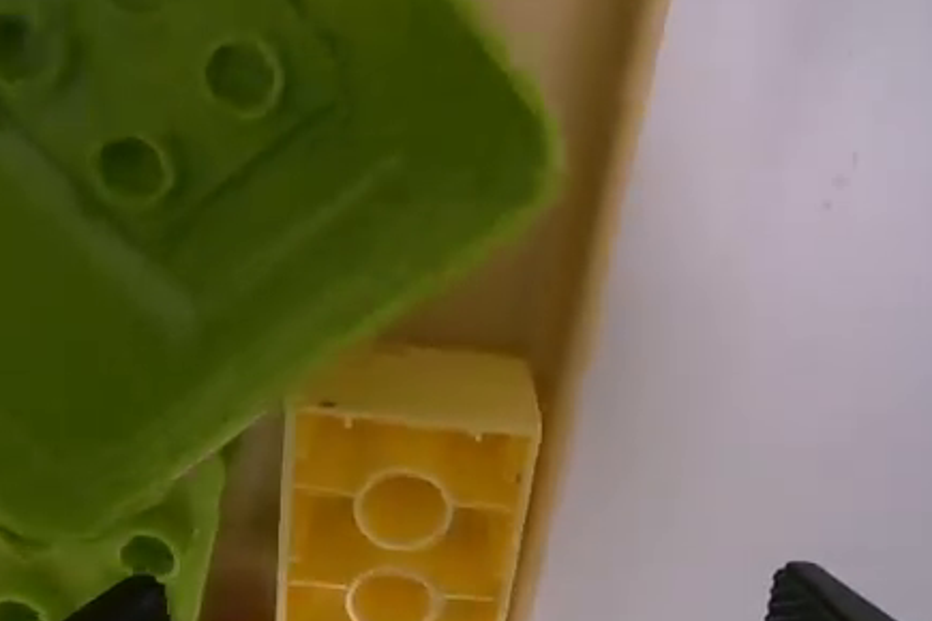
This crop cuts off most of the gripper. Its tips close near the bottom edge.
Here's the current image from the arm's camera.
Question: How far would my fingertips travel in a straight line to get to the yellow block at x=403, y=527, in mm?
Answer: 24 mm.

